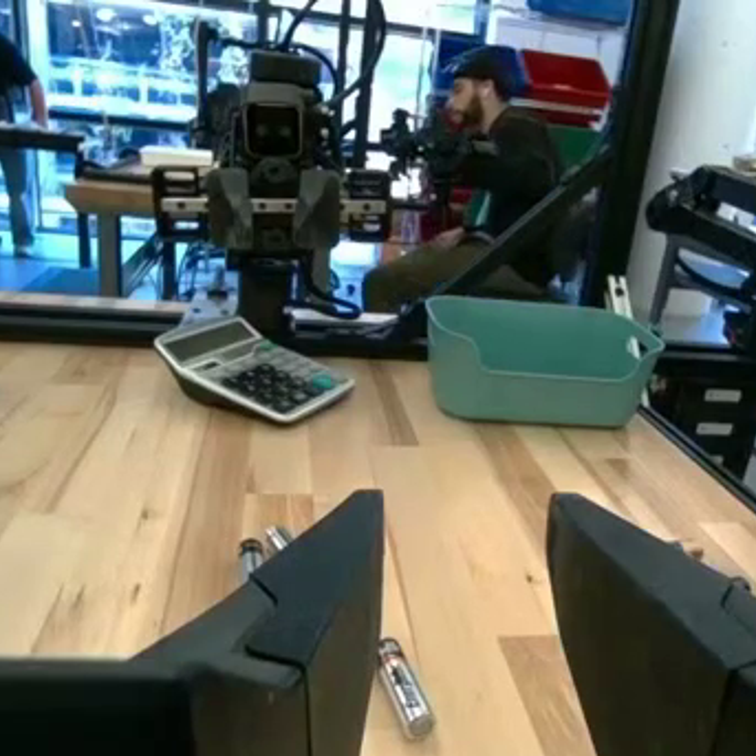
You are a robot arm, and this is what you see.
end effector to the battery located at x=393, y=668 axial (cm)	16.4
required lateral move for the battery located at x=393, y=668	left
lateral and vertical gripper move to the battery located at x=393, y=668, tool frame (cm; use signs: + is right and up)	(-1.7, -16.4)
